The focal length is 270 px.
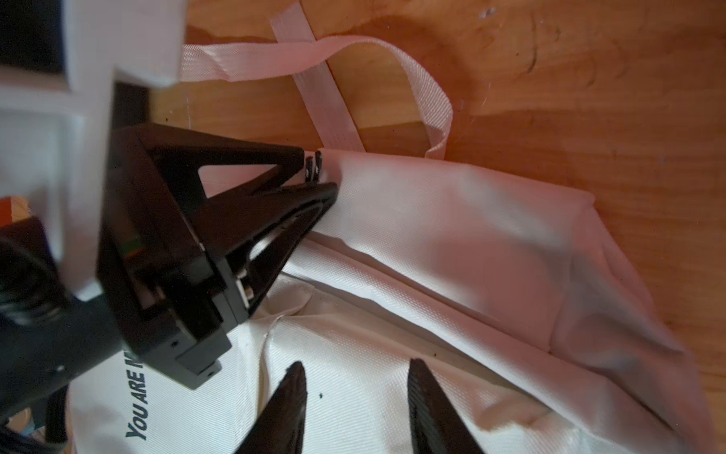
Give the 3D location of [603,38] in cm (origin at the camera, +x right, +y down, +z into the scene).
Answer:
(10.8, -7.9, 12.2)

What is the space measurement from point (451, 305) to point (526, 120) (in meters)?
0.094

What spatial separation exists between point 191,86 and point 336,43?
0.158m

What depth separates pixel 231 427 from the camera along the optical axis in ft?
0.591

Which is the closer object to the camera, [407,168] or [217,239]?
[217,239]

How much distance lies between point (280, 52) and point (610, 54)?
0.195 meters

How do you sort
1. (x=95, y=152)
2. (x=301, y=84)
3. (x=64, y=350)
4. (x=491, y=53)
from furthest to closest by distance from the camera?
1. (x=301, y=84)
2. (x=491, y=53)
3. (x=64, y=350)
4. (x=95, y=152)

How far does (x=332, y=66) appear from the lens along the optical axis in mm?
182

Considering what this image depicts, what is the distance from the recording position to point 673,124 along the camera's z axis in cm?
11.4

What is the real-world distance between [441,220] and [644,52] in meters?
0.108

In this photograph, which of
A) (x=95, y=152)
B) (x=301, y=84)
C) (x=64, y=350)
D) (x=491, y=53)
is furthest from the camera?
(x=301, y=84)

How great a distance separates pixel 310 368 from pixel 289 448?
0.231 feet

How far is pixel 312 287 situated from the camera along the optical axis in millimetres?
161

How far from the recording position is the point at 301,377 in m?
0.089

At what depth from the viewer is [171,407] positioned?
199 mm

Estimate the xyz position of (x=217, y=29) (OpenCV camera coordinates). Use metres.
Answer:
(-0.125, -0.158, 0.227)

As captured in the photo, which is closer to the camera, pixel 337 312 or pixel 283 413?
pixel 283 413

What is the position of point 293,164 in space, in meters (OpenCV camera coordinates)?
(-0.040, -0.034, 0.156)

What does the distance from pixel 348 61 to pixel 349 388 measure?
7.20 inches

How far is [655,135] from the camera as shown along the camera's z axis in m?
0.117

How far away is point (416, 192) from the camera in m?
0.133

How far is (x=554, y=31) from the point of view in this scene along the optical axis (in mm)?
129

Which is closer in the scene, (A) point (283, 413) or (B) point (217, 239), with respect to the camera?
(A) point (283, 413)
